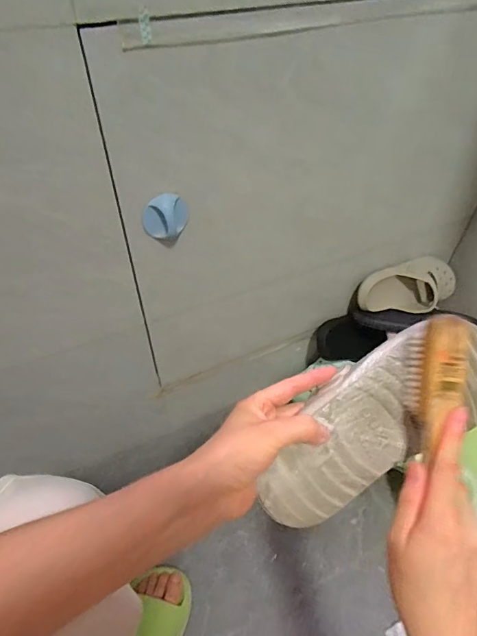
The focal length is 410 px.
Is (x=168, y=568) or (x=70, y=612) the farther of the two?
(x=168, y=568)

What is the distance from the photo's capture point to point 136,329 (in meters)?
0.647

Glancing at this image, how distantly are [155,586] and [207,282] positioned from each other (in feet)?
1.686

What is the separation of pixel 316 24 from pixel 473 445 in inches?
35.32

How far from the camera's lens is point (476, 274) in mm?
897

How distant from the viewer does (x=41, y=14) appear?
1.108 feet

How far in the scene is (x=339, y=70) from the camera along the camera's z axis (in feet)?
1.650

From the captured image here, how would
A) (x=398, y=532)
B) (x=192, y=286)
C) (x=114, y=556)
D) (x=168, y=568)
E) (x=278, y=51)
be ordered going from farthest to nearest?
(x=168, y=568), (x=192, y=286), (x=278, y=51), (x=398, y=532), (x=114, y=556)

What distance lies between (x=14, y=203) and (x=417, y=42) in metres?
0.529

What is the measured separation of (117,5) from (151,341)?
1.479 ft

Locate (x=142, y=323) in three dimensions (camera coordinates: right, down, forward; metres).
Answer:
(-0.151, 0.009, 0.643)

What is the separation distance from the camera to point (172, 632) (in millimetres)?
646

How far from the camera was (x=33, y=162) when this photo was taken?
1.335 feet

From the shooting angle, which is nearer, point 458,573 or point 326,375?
point 458,573

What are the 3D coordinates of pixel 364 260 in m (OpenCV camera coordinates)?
(0.252, -0.115, 0.822)

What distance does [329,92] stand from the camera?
518 mm

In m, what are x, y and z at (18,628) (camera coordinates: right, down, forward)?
(-0.137, 0.193, 0.255)

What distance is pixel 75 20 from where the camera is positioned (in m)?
0.354

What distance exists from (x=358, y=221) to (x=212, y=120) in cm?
36.0

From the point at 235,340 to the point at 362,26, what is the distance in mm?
514

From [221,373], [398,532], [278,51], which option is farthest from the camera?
[221,373]

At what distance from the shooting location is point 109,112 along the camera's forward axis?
41.9cm
